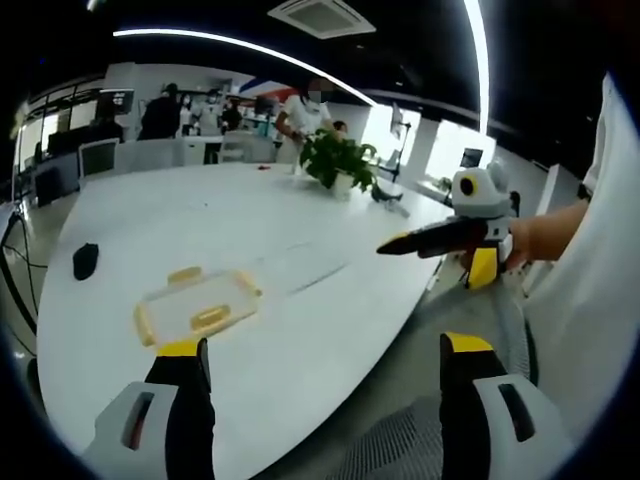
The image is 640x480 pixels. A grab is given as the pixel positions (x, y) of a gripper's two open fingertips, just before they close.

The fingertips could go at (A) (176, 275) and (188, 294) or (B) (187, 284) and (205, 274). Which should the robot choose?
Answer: A

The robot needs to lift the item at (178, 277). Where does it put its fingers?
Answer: [[165, 288], [206, 276]]

